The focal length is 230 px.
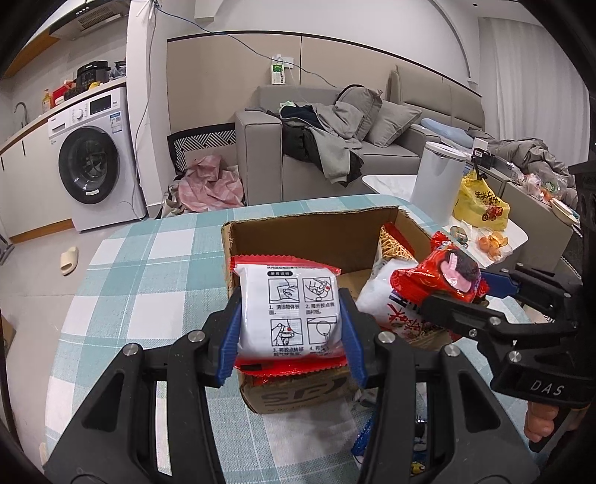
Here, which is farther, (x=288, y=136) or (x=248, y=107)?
(x=248, y=107)

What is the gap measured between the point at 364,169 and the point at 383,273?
1.34 metres

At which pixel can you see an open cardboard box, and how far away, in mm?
(316, 238), 263 mm

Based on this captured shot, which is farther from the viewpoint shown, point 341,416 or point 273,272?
point 341,416

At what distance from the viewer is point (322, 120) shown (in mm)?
1329

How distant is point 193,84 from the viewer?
4.475 feet

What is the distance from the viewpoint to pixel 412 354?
63 millimetres

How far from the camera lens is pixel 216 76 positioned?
1389mm

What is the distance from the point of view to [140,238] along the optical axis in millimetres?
388

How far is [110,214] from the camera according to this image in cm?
115.4

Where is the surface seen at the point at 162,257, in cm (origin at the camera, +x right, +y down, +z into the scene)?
(-22.4, 4.1, 34.9)

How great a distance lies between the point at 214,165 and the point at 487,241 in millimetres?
1767

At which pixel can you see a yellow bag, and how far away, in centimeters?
(480, 205), 61.3 centimeters

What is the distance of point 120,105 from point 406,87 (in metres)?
2.52

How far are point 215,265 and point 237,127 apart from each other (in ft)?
3.81

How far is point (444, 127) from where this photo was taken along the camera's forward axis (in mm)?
1753

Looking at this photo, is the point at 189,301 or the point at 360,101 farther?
the point at 360,101

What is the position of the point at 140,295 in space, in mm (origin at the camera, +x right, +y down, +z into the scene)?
(-223, 92, 276)

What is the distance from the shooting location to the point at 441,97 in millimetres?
1990
